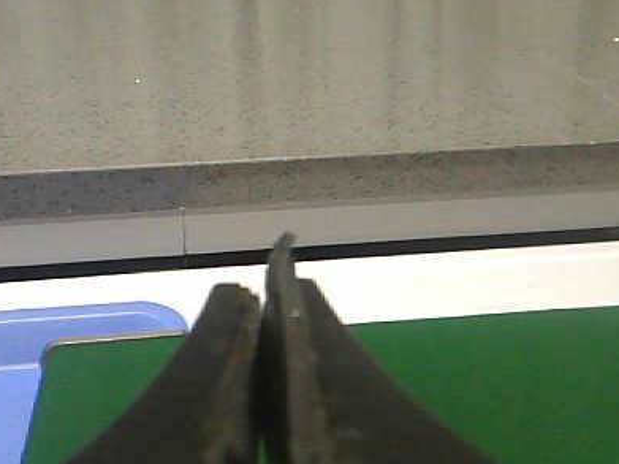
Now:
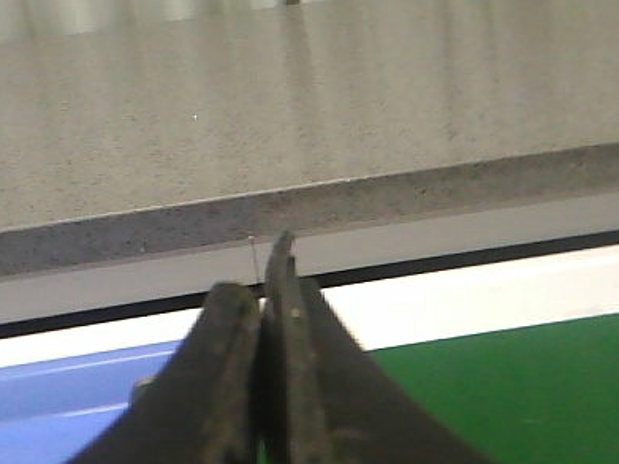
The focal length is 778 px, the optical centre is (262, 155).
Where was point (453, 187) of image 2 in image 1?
[387, 175]
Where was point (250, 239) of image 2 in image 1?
[181, 210]
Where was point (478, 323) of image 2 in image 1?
[398, 311]
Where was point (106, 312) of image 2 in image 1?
[24, 271]
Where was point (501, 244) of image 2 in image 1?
[427, 235]
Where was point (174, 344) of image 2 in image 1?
[93, 308]
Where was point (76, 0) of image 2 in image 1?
out of view
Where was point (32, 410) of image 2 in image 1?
out of view
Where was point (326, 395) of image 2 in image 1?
on the gripper
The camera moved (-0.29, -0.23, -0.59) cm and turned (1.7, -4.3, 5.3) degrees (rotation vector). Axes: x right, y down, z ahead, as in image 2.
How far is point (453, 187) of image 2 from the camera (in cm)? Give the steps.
Match in image 1: (387, 175)
Lens distortion: small
With the camera's turn undone = (387, 175) rotated by (-1.7, 4.3, -5.3) degrees = (450, 184)
Parallax in x = 450 − 453 = -3 px, too small to triangulate
Estimated depth ≈ 59.5 cm
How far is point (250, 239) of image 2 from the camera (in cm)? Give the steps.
Match in image 1: (181, 210)
Lens distortion: small
With the camera's turn undone = (181, 210) rotated by (-1.7, 4.3, -5.3) degrees = (246, 237)
Parallax in x = 246 − 250 = -4 px, too small to triangulate
Estimated depth ≈ 60.6 cm
